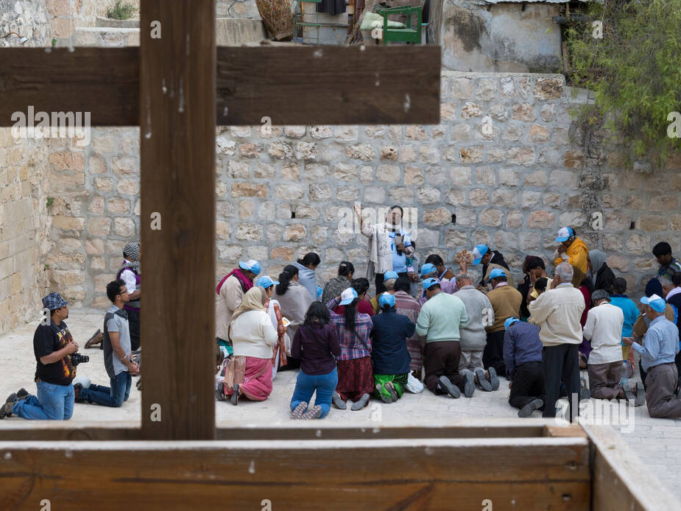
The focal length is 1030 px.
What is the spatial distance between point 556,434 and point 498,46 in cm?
1095

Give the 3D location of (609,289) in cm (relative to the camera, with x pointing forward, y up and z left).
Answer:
(1163, -38, -308)

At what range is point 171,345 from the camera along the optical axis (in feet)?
9.47

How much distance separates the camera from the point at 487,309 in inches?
421

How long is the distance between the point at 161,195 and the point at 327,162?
33.8 feet

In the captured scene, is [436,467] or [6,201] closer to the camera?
[436,467]

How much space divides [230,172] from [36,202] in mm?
2444

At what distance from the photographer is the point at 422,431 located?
10.6 feet

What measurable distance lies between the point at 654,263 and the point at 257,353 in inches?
215

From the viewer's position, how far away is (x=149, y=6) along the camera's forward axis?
2769 mm

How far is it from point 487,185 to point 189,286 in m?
10.3

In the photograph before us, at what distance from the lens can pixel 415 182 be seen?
1298cm

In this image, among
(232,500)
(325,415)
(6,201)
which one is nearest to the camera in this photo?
(232,500)

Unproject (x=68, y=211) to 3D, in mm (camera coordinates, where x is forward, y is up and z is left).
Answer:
(13425, 566, 3509)

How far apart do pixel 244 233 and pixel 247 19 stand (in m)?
5.33

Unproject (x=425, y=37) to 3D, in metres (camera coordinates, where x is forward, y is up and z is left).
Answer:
(15.72, 3.35, -1.30)

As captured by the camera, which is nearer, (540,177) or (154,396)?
(154,396)

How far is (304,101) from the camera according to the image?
2.89 meters

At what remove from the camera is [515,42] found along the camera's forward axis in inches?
530

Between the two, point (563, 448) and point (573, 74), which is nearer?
point (563, 448)

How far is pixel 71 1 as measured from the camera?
1352 centimetres

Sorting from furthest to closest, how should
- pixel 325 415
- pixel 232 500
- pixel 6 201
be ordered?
pixel 6 201 → pixel 325 415 → pixel 232 500

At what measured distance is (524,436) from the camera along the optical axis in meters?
3.25
